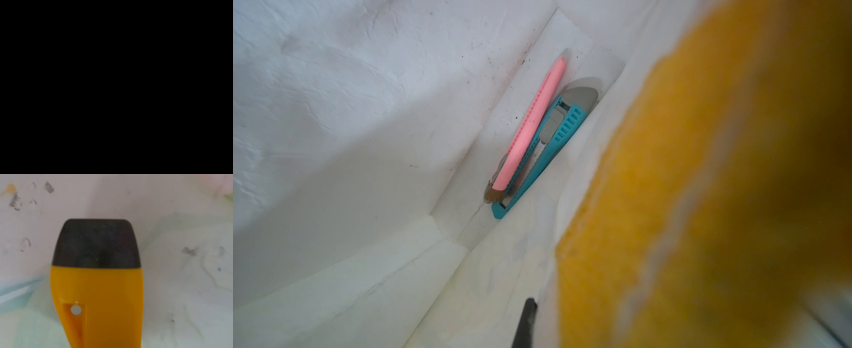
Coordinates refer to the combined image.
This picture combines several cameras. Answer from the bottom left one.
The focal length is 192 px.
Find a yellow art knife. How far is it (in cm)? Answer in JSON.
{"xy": [101, 300], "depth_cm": 7.2}
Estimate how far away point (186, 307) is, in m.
0.105
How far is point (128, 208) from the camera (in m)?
0.102
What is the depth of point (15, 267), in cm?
10.8
